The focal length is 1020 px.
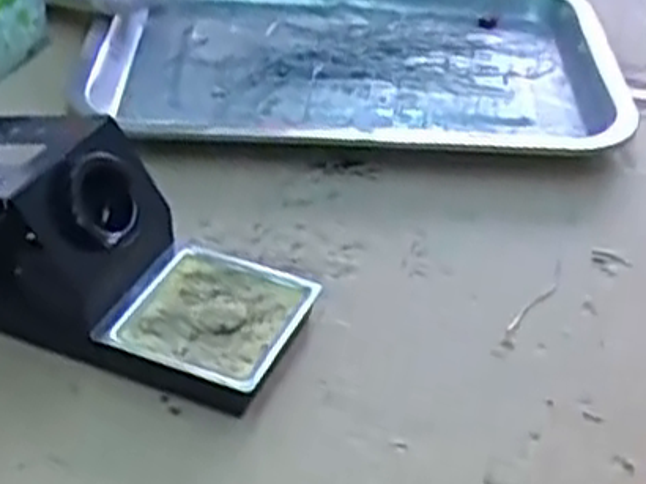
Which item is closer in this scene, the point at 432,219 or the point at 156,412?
the point at 156,412

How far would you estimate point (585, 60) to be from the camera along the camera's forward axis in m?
0.60

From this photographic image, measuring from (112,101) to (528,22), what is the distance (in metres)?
0.27

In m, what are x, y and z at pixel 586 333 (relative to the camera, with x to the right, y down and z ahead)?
(0.117, 0.040, 0.447)

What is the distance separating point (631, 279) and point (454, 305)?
86mm

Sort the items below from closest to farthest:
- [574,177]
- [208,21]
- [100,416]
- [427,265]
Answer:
1. [100,416]
2. [427,265]
3. [574,177]
4. [208,21]

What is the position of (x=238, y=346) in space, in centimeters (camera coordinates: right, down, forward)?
(-3.4, 4.2, 41.3)

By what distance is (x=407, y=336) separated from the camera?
1.467 ft

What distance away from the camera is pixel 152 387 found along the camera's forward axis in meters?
0.41

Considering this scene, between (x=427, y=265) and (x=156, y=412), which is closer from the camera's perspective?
(x=156, y=412)

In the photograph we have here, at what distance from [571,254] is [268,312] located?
15.5 cm

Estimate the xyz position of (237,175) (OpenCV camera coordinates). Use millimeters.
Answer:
(-44, -34, 527)

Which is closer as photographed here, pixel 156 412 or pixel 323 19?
pixel 156 412

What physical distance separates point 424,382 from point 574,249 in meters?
0.12

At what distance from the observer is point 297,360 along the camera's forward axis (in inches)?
16.94

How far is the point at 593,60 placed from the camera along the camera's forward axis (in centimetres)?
58.0

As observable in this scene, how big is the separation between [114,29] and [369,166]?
0.19 meters

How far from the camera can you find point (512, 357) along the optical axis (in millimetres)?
436

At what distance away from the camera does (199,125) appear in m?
0.55

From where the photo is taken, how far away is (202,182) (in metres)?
0.52

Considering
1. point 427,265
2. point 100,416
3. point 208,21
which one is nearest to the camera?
point 100,416

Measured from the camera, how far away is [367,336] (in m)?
0.44

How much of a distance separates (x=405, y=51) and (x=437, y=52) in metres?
0.02
